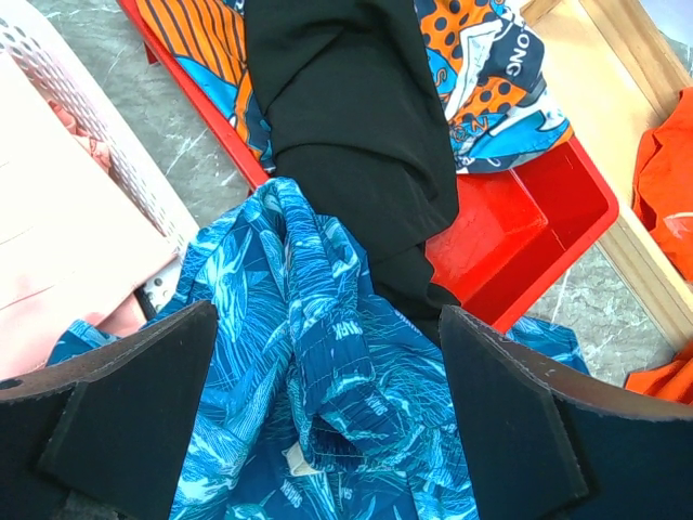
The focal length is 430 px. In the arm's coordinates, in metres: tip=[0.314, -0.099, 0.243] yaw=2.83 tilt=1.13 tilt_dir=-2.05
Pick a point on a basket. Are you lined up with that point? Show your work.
Basket: pixel (29, 38)
Going straight down, the gripper lands at: (269, 331)
Offset right in the image ≈ -0.163 m
Offset up in the image ≈ 0.188 m
Image right, in the arm's axes = (cos(yaw), sin(yaw)) = (cos(2.83), sin(2.83)) = (-0.952, 0.307)
Image up, in the arm's axes = (-sin(yaw), cos(yaw)) = (-0.307, -0.952)
Move = offset right * image right + offset up * image up = -0.163 * (-0.952, 0.307) + 0.188 * (-0.307, -0.952) = (0.097, -0.229) m
New position = tip + move = (0.314, -0.099) + (0.097, -0.229) = (0.411, -0.328) m
Distance to move = sqrt(0.097^2 + (-0.229)^2) = 0.249 m
Lined up (within 0.02 m)? 0.249 >= 0.02, so no
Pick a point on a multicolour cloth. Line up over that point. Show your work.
Multicolour cloth: pixel (504, 116)
Going straight down, the gripper lands at: (269, 331)
Offset right in the image ≈ 0.229 m
Offset up in the image ≈ 0.220 m
Image right, in the arm's axes = (cos(yaw), sin(yaw)) = (cos(2.83), sin(2.83)) = (-0.952, 0.307)
Image up, in the arm's axes = (-sin(yaw), cos(yaw)) = (-0.307, -0.952)
Move = offset right * image right + offset up * image up = 0.229 * (-0.952, 0.307) + 0.220 * (-0.307, -0.952) = (-0.286, -0.139) m
New position = tip + move = (0.314, -0.099) + (-0.286, -0.139) = (0.028, -0.238) m
Distance to move = sqrt((-0.286)^2 + (-0.139)^2) = 0.318 m
Lined up before the move (within 0.02 m)? 0.318 >= 0.02, so no
